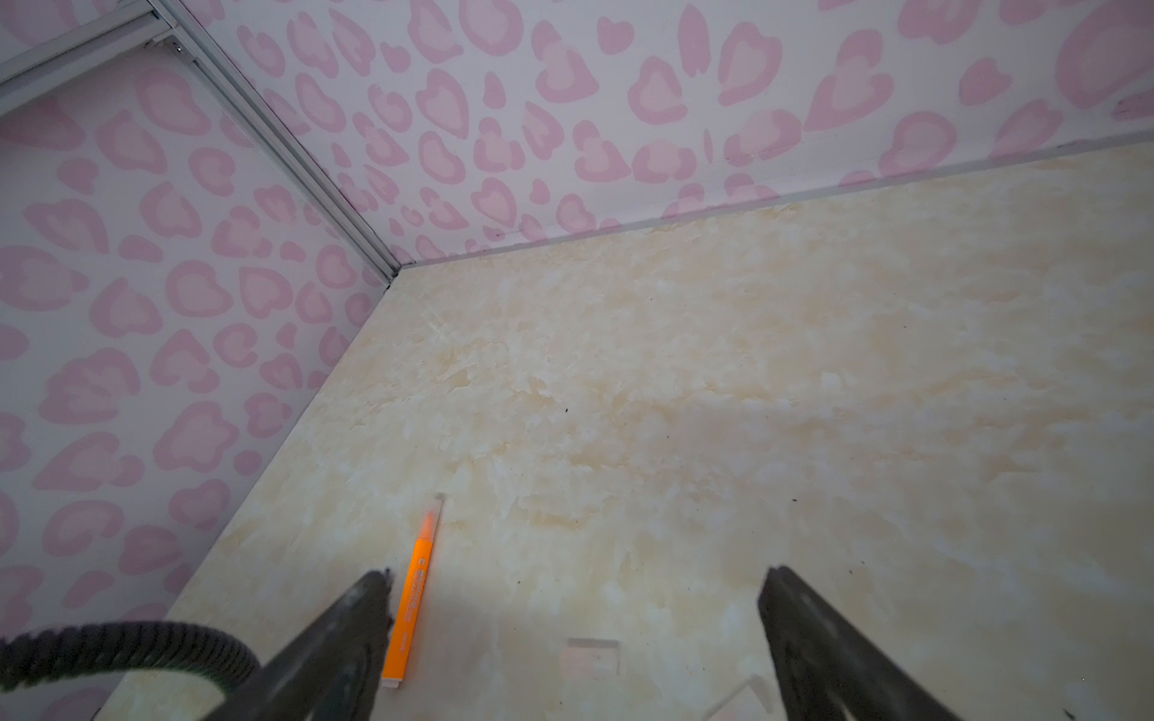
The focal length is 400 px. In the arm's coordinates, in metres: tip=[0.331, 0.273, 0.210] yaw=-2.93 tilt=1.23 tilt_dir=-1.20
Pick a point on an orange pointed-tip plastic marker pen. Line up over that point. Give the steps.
Orange pointed-tip plastic marker pen: pixel (422, 551)
Spot straight below the gripper: (712, 683)
Gap right in the image ≈ -0.224 m
Gap up in the image ≈ 0.095 m
Image right, in the arm's axes = (cos(yaw), sin(yaw)) = (cos(-2.93), sin(-2.93)) = (-0.978, -0.210)
Image up, in the arm's axes = (-sin(yaw), cos(yaw)) = (0.210, -0.978)
Move = gap right × image right + gap up × image up = -0.224 × (-0.978, -0.210) + 0.095 × (0.210, -0.978) = (0.239, -0.046) m
Goal = tip + move = (0.331, 0.273) + (0.239, -0.046) = (0.570, 0.227) m
Distance to move = √(0.239² + (-0.046)²) = 0.243 m
Lined up before moving (within 0.02 m)? 0.243 ≥ 0.02, so no
